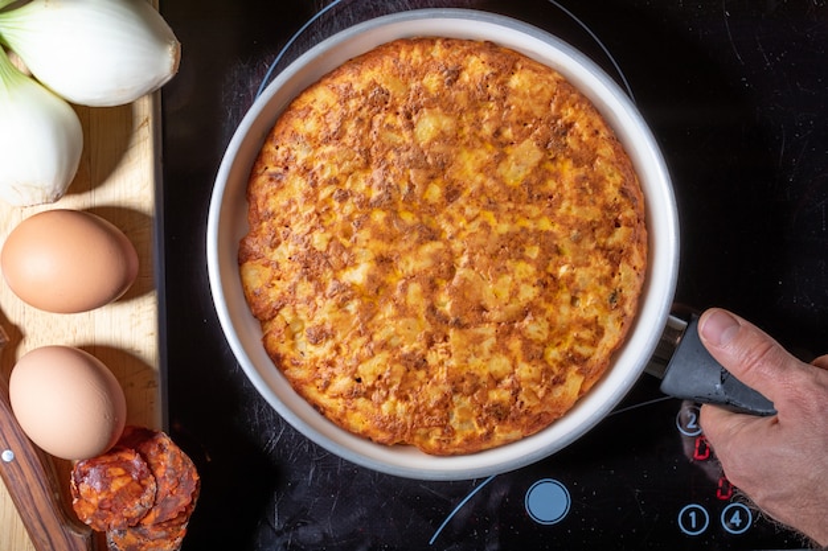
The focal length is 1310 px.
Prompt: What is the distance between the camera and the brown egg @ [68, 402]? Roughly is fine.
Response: Approximately 0.56 meters.

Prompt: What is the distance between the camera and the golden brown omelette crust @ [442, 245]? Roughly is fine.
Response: Approximately 0.57 meters.

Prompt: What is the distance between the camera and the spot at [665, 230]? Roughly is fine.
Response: Approximately 0.58 meters.

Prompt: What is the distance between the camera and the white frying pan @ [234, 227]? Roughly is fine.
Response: Approximately 0.60 meters.

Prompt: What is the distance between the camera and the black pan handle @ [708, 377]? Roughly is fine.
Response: Approximately 0.59 meters.

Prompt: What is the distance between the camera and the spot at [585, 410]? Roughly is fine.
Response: Approximately 0.58 meters.

